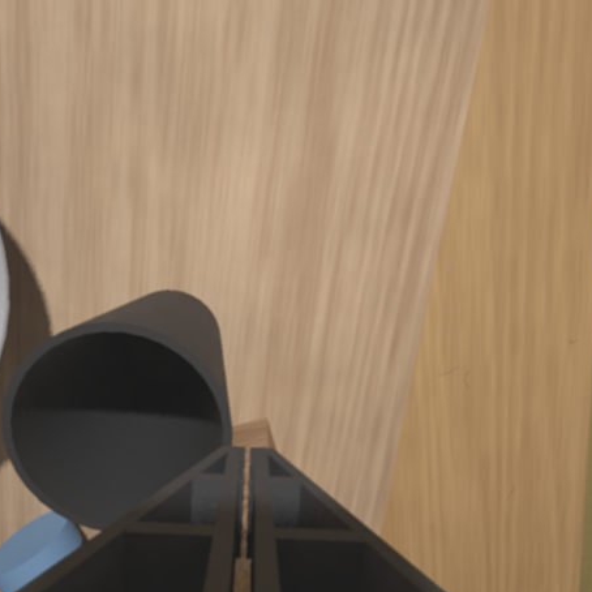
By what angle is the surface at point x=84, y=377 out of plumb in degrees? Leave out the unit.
6
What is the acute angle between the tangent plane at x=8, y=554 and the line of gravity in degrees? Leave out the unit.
0
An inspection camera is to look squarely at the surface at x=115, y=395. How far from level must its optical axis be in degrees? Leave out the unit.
6
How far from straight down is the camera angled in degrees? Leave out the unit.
13
